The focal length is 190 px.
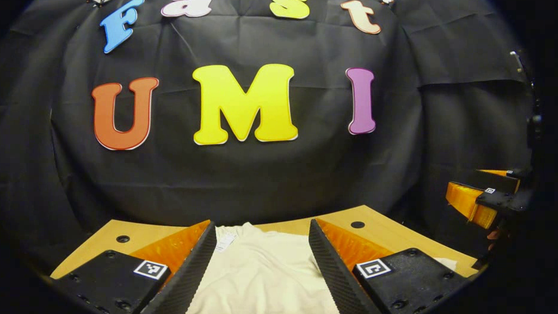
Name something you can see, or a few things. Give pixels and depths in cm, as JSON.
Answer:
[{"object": "cream garment", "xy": [258, 282], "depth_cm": 31.8}]

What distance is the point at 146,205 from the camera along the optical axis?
1.781ft

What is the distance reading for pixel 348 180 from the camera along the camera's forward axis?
70.8cm

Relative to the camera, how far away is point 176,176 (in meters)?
0.557

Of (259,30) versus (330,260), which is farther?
(259,30)

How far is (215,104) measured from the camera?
1.801 feet

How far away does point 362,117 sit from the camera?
2.117ft

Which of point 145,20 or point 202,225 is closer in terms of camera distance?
point 202,225

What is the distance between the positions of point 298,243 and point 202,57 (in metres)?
0.719

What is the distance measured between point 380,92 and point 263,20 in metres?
0.569

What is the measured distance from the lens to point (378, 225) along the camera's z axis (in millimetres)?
566

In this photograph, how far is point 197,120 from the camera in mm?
548

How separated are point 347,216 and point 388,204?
29.0 cm

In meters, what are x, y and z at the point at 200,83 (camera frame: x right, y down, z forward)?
(-0.251, -0.264, 0.533)

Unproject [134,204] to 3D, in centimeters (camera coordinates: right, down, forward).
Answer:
(-51.8, 21.0, 53.1)

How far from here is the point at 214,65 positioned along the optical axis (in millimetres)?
533

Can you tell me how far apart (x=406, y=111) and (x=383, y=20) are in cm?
51.2
